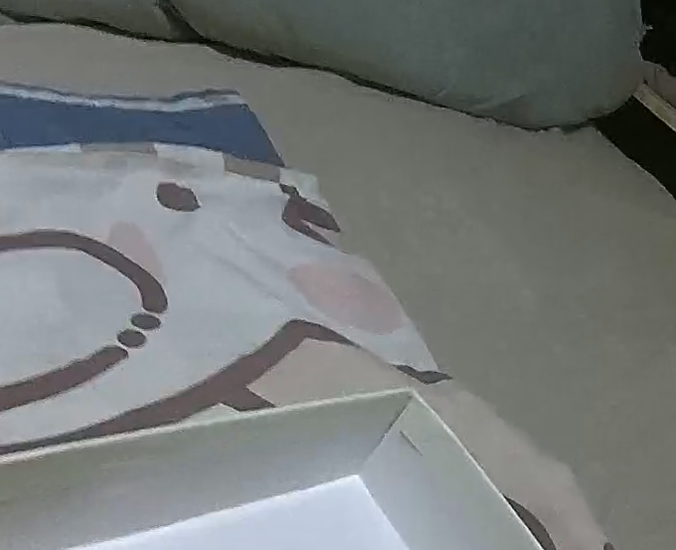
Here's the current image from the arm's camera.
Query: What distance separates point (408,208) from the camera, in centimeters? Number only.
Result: 54
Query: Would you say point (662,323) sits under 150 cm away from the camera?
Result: yep
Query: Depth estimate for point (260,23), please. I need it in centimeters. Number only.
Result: 62
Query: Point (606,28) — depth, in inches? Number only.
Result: 35
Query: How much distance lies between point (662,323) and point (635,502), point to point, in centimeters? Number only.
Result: 25
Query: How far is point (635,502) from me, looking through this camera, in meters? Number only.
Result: 0.40
